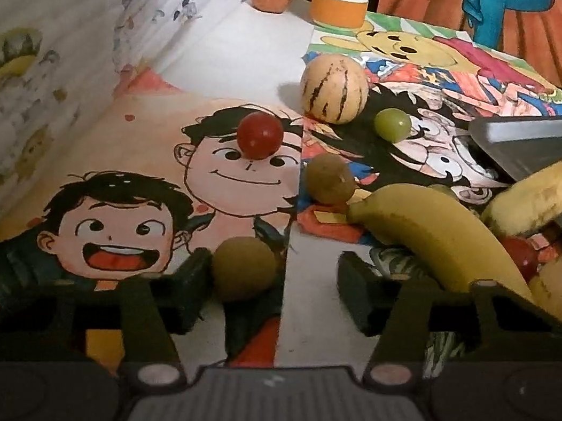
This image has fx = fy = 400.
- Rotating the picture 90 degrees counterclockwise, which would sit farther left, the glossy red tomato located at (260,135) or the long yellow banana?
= the glossy red tomato
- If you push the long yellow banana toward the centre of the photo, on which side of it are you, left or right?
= right
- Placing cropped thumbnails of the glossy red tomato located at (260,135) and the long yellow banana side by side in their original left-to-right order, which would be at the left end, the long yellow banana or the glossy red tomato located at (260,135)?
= the glossy red tomato
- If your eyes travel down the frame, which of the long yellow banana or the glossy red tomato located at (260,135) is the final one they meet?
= the long yellow banana
